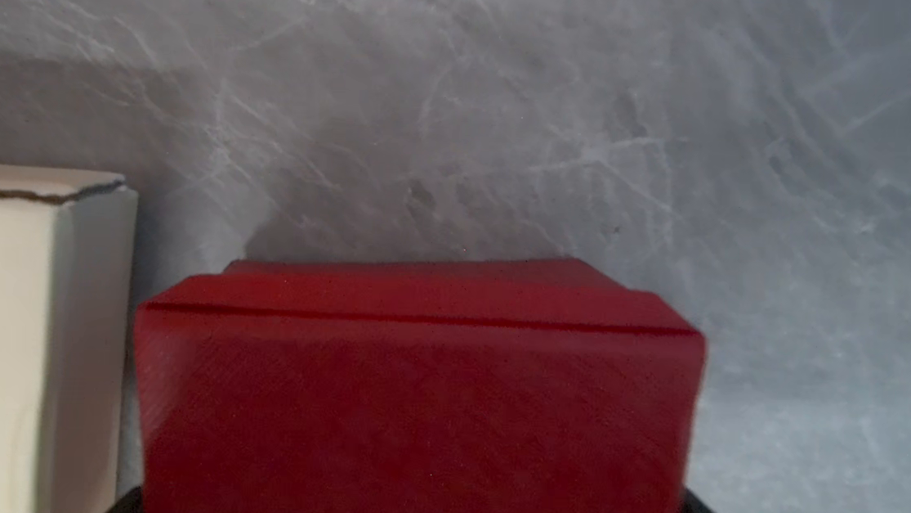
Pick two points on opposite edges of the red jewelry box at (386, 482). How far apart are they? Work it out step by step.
True span ≈ 8.2 cm
Endpoints: (144, 482), (681, 482)
Span in pixels = 681 - 144 = 537 px
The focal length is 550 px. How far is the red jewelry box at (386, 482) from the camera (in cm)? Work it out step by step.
Distance from the camera = focal length × true span / span in pixels = 550 × 8.2 / 537 = 8.4 cm
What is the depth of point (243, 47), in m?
0.12
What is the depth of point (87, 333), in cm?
10.4
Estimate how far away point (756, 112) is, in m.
0.13
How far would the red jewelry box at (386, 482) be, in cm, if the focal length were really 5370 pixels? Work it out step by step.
Distance from the camera = focal length × true span / span in pixels = 5370 × 8.2 / 537 = 82.0 cm
